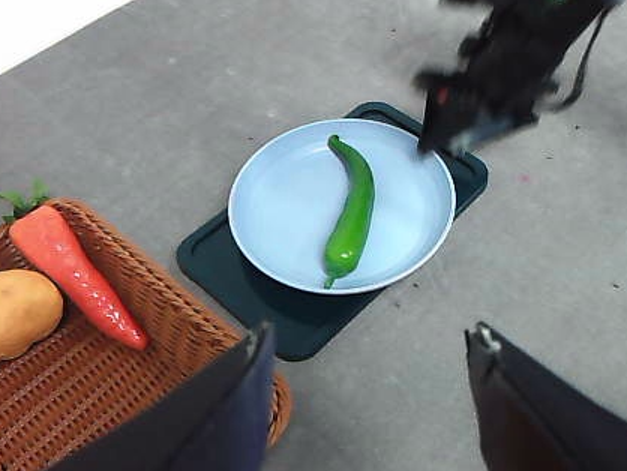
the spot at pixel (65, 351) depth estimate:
0.551 m
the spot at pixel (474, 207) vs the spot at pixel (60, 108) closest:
the spot at pixel (474, 207)
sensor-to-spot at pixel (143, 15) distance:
0.835 m
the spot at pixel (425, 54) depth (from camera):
0.750 m
